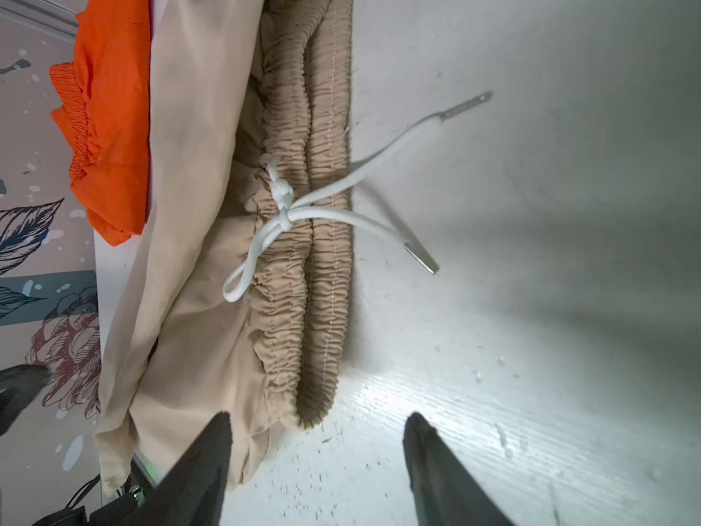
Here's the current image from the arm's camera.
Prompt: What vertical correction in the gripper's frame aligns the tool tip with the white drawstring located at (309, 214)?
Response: up 3.6 centimeters

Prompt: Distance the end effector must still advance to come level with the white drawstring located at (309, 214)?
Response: about 9.0 centimeters

